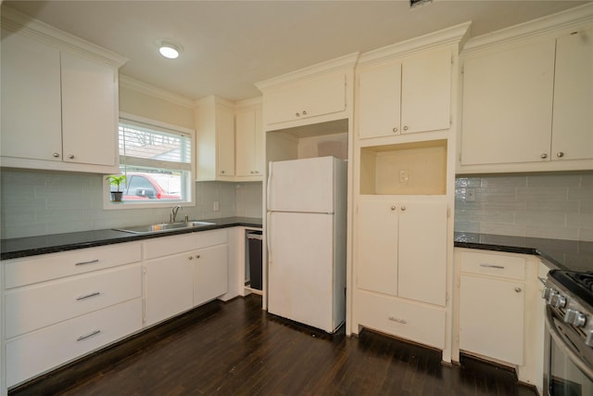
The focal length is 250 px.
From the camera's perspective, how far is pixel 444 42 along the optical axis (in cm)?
182

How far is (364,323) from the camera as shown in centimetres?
218

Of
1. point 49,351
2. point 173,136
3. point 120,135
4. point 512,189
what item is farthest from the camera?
point 173,136

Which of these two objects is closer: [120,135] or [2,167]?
[2,167]

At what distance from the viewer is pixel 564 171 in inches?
68.1

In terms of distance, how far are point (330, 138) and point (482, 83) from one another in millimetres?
1426

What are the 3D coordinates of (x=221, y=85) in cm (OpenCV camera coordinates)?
(-82, -124, 272)

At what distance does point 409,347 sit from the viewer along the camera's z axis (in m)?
2.06

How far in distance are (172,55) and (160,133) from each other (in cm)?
110

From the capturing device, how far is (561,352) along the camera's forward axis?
1.10 metres

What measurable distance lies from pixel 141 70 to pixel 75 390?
259cm

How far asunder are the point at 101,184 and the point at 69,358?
1.42 meters

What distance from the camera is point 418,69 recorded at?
6.29 ft

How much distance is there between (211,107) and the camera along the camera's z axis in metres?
3.04

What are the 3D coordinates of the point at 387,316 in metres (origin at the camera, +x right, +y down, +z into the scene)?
(0.77, 1.00, 2.08)

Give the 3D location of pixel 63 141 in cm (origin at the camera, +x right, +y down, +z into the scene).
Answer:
(-176, -43, 186)

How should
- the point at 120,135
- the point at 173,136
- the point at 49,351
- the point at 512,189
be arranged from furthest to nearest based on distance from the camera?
1. the point at 173,136
2. the point at 120,135
3. the point at 512,189
4. the point at 49,351

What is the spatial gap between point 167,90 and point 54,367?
2.65m

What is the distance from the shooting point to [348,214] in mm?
2229

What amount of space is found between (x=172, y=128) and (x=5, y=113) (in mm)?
1414

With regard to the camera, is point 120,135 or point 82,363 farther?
point 120,135

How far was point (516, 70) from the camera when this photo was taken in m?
1.81

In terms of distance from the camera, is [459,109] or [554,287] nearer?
[554,287]
